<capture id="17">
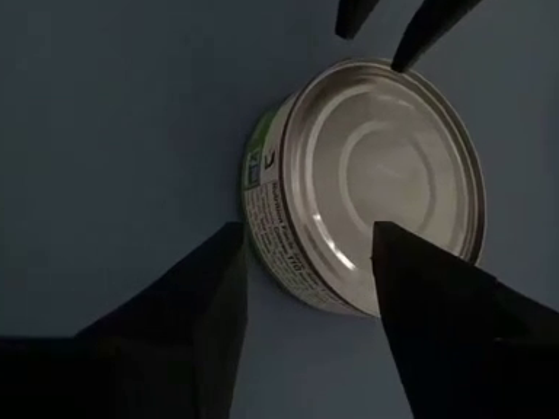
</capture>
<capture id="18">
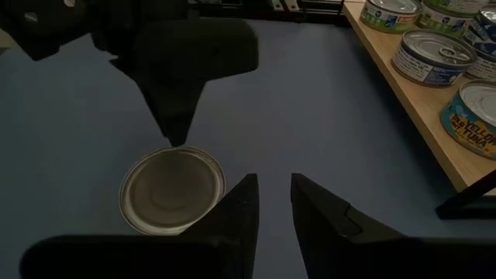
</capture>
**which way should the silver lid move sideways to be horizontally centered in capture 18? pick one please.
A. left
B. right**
B

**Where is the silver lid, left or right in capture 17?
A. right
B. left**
A

